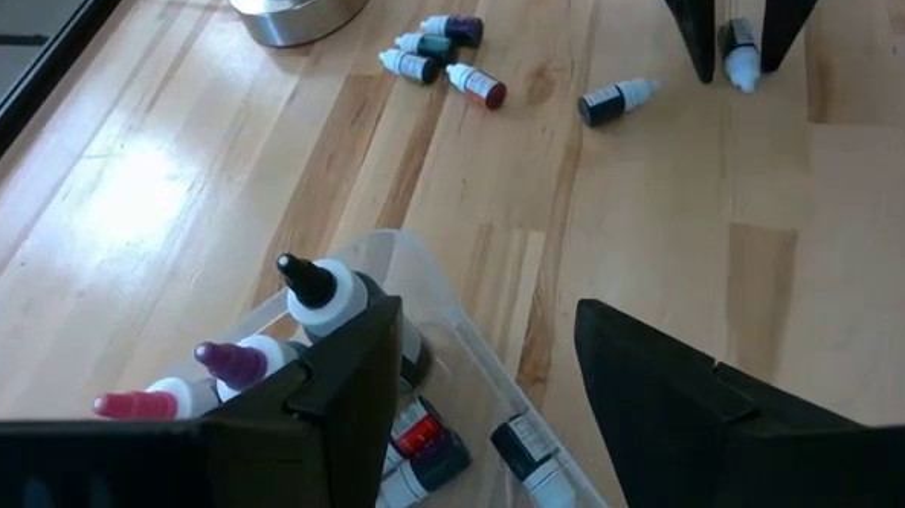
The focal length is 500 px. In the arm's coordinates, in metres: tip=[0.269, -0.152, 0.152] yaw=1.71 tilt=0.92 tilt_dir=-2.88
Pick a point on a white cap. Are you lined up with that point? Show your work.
White cap: at (548, 485)
Going straight down, the gripper lands at: (524, 435)
Error right in the image ≈ 0.008 m
Error up in the image ≈ -0.020 m
Image right, in the arm's axes = (cos(yaw), sin(yaw)) = (cos(1.71), sin(1.71)) = (-0.139, 0.990)
Image up, in the arm's axes = (-sin(yaw), cos(yaw)) = (-0.990, -0.139)
Move = error right * image right + error up * image up = 0.008 * (-0.139, 0.990) + (-0.020) * (-0.990, -0.139) = (0.019, 0.011) m
Goal = tip + move = (0.269, -0.152) + (0.019, 0.011) = (0.288, -0.141) m
Distance to move = sqrt(0.019^2 + 0.011^2) = 0.022 m
Lined up (within 0.02 m)? 0.022 >= 0.02, so no
